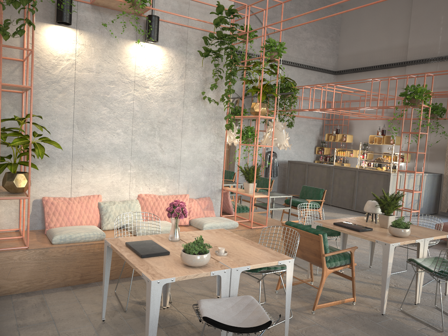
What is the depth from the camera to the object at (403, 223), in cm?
548.9
